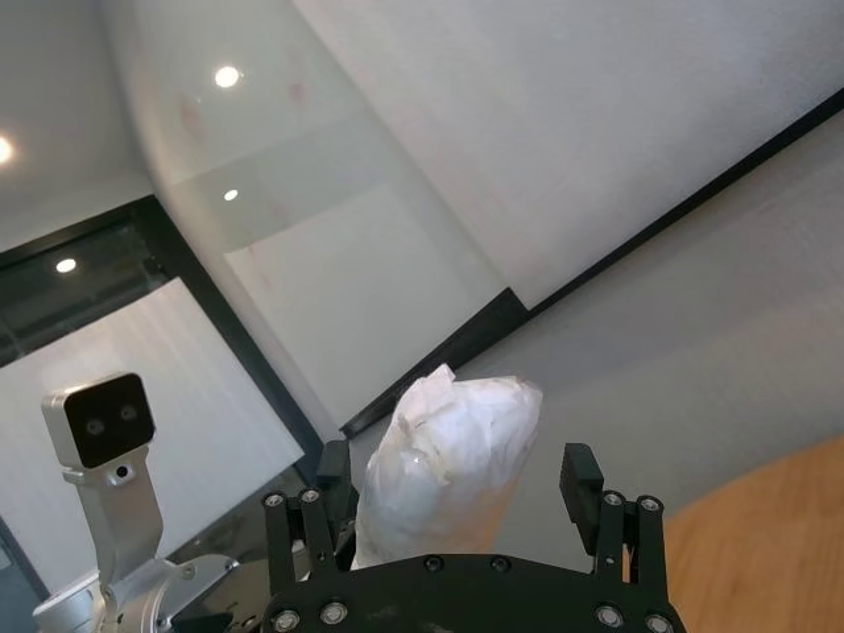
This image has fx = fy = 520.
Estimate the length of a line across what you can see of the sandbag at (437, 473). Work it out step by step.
True size ≈ 4.2 cm
Edge pixels: (376, 449), (507, 502)
Apparent size = sqrt((507 - 376)^2 + (502 - 449)^2) = 141 px
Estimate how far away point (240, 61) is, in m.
1.06
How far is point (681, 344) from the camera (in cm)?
57.1
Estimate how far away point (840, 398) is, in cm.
46.8
